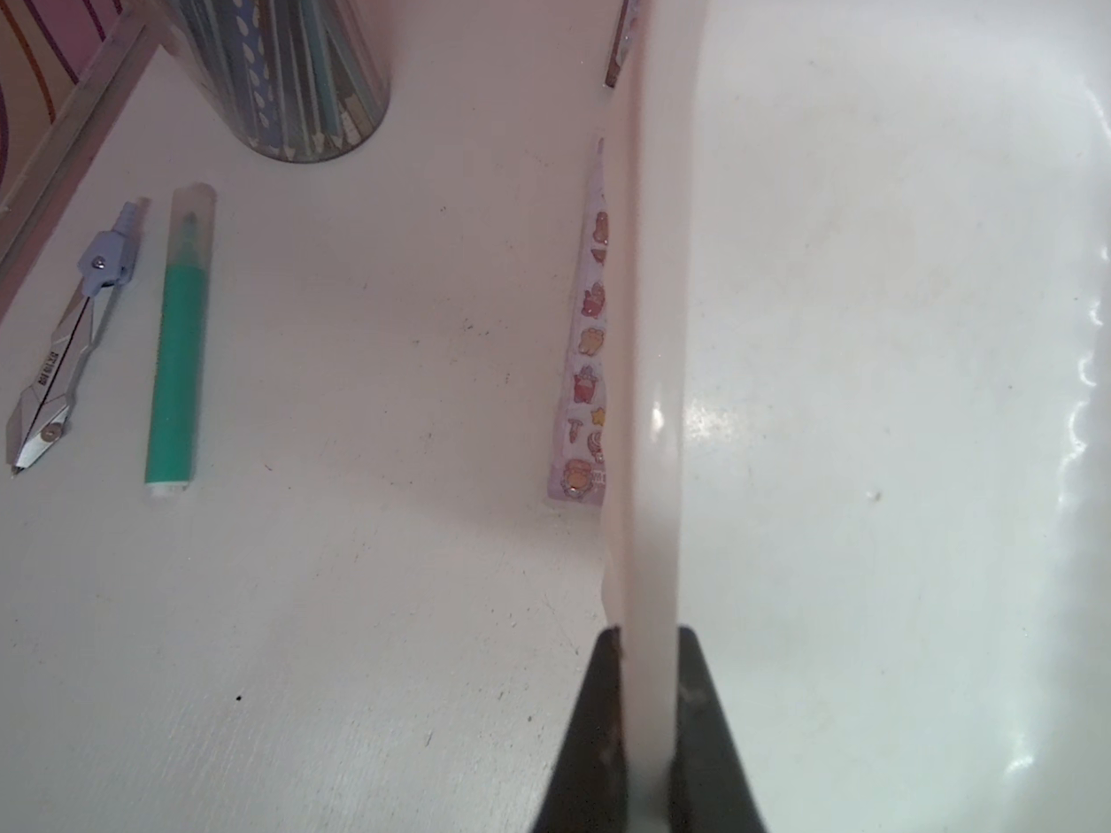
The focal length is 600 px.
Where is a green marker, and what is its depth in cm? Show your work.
Position in the image: (169, 471)
Endpoints: (167, 495), (193, 184)
Span in pixels = sqrt((193 - 167)**2 + (495 - 184)**2) = 312 px
Actual span ~ 14.2 cm
Distance from the camera = focal length * actual span / span in pixels = 600 * 14.2 / 312 = 27.3 cm
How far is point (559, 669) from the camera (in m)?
0.28
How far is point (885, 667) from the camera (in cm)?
15.9
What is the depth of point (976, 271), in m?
0.15
